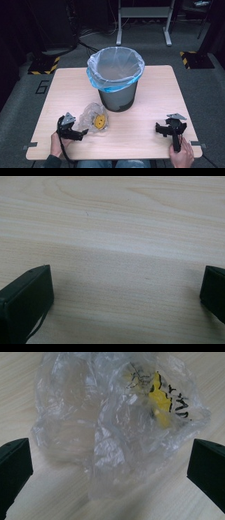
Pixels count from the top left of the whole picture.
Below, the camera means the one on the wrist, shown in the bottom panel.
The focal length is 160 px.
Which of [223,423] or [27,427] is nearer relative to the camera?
[27,427]

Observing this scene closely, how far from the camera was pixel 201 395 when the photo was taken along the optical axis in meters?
0.205

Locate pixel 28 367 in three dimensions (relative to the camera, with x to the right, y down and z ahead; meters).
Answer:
(-0.114, -0.093, 0.206)

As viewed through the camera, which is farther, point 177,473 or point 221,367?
point 221,367

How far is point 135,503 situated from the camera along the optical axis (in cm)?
13.0

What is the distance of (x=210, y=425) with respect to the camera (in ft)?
0.599

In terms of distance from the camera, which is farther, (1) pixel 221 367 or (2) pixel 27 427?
(1) pixel 221 367

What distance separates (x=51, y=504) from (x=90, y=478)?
36 millimetres

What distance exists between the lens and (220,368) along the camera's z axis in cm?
24.0

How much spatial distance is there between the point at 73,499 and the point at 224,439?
15.9 centimetres

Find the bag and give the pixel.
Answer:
[116, 417]

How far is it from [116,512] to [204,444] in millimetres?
80

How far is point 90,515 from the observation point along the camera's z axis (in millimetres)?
121

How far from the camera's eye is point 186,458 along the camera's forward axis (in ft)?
0.516

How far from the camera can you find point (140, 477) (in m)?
0.139

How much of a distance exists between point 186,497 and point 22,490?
134 mm

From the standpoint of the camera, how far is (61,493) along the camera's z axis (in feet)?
0.415

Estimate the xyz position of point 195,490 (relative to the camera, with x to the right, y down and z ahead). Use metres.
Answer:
(0.069, 0.045, 0.142)
